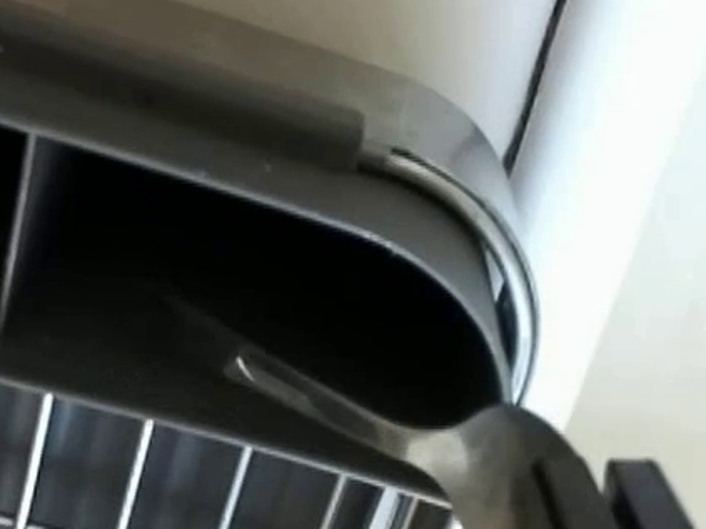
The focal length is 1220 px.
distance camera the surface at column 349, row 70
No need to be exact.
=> 30 centimetres
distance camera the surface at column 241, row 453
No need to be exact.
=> 38 centimetres
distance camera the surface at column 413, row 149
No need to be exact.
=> 26 centimetres
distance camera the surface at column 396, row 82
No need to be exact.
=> 30 centimetres
